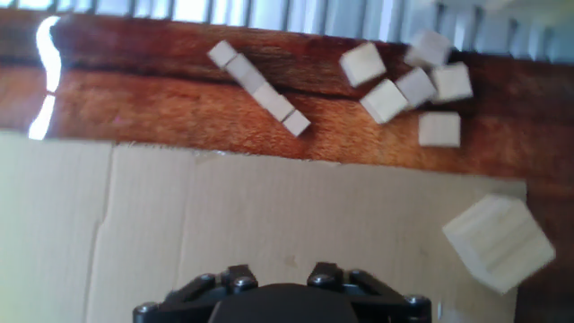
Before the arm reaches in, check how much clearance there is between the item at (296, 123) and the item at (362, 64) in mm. 57 mm.
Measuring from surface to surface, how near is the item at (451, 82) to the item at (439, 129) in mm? 9 mm.
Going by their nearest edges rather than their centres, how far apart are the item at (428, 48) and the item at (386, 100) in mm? 29 mm.
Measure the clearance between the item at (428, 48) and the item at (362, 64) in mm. 28 mm.
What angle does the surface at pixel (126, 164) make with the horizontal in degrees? 2 degrees.
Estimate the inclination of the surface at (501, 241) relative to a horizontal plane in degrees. 8 degrees.
